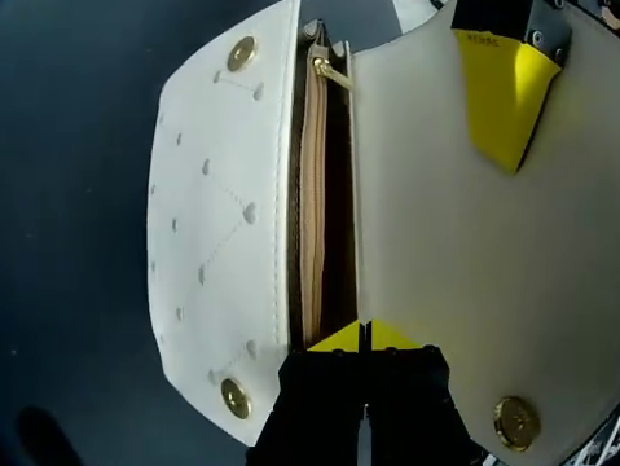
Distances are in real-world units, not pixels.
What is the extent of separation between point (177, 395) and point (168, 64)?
28.5cm

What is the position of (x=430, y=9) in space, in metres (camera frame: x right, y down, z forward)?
(1.224, -2.554, 2.113)

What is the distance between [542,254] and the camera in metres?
0.06

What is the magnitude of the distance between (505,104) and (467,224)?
4.3 cm

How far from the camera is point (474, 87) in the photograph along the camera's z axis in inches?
2.42

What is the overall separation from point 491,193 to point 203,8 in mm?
317

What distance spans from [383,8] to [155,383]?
0.64m

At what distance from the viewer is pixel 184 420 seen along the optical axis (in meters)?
0.18

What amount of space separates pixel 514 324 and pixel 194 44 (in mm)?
311

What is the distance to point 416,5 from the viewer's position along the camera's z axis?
1920 millimetres

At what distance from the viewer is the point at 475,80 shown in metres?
0.06

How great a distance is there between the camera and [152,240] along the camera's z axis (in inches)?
6.59

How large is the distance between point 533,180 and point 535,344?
0.166 ft

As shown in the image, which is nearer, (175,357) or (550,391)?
(550,391)

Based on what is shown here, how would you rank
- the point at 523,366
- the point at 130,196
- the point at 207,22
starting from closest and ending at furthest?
the point at 523,366, the point at 130,196, the point at 207,22

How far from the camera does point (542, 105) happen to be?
0.05 metres

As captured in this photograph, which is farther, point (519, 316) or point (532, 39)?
point (519, 316)

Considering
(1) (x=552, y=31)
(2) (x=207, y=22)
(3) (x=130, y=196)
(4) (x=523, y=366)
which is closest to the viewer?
(1) (x=552, y=31)

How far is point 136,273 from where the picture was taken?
0.18 meters

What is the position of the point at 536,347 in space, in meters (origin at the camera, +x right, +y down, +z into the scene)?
(0.065, 0.036, 0.055)

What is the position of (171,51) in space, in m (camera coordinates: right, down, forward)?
(-0.141, -0.164, 0.192)

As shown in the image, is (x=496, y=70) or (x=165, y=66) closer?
(x=496, y=70)

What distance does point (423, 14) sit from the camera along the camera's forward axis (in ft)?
6.50
